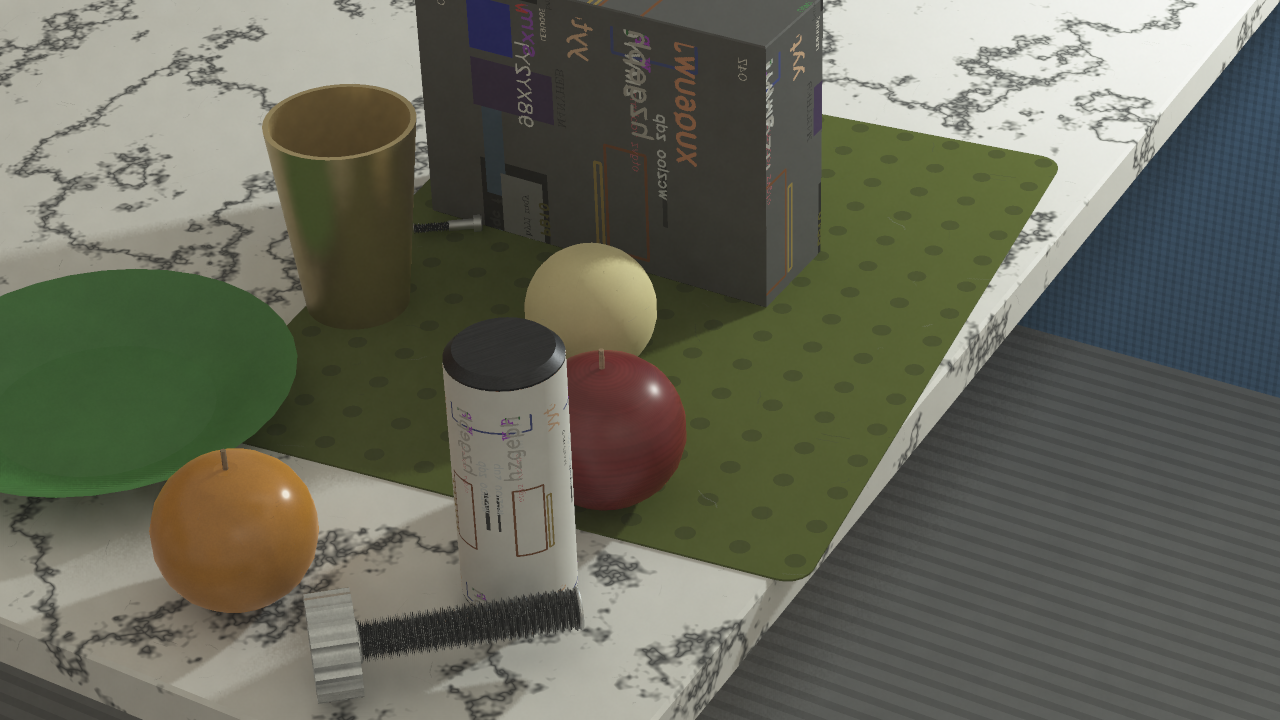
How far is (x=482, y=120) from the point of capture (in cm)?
144.2

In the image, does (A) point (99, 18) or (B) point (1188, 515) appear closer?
(A) point (99, 18)

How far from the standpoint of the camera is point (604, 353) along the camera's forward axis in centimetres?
125.4

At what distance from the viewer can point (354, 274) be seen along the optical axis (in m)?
1.377

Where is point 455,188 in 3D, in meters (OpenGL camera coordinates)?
(-0.102, 0.094, -1.479)

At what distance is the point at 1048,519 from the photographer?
8.377 feet

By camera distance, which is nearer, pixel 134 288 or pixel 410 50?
pixel 134 288

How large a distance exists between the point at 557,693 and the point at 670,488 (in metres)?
0.152

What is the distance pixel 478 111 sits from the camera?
1.440 m

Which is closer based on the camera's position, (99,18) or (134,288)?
(134,288)

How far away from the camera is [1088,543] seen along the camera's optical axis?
252.2cm

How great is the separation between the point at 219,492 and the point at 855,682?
126.9 centimetres

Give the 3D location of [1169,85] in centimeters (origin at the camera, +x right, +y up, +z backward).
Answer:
(31.4, 16.3, -159.3)

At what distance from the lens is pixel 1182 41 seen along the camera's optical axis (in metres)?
1.637

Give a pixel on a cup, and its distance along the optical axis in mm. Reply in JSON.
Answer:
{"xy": [347, 198], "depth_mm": 1346}

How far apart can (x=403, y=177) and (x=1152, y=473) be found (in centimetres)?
140.6

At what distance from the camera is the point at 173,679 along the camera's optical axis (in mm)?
1180

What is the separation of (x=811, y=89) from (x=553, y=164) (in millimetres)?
148
